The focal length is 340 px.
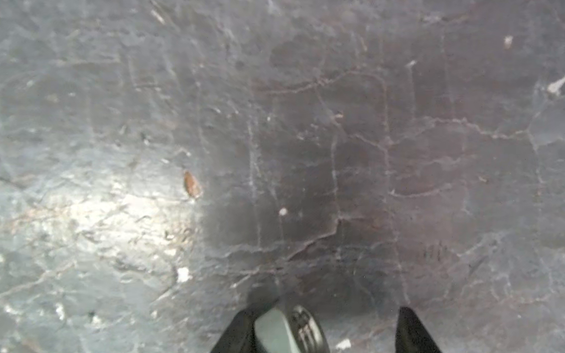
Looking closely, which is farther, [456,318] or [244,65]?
[456,318]

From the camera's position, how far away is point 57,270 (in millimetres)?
99

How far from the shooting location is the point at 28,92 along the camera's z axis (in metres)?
0.083

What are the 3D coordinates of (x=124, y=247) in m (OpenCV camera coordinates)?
(-0.040, 0.017, 0.097)

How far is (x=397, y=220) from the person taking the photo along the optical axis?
0.094 metres

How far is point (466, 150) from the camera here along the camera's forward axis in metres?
0.087

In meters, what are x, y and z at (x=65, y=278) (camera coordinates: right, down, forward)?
(-0.055, 0.024, 0.100)

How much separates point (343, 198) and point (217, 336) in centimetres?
5.4

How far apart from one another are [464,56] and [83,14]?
8.9 centimetres

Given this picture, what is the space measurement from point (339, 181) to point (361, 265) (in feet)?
0.085

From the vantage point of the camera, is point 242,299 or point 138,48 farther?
point 242,299

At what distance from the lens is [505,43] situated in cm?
7.7

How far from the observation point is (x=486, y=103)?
0.082 metres

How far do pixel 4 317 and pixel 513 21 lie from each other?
0.495 ft

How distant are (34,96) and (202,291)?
6.1cm

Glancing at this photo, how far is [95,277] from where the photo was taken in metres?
0.100

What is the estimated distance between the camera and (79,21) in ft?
0.254

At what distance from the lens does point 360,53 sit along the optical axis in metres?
0.078

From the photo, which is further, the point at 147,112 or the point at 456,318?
the point at 456,318

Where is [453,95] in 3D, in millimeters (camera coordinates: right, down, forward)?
(45, -20, 82)

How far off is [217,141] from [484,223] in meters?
0.079
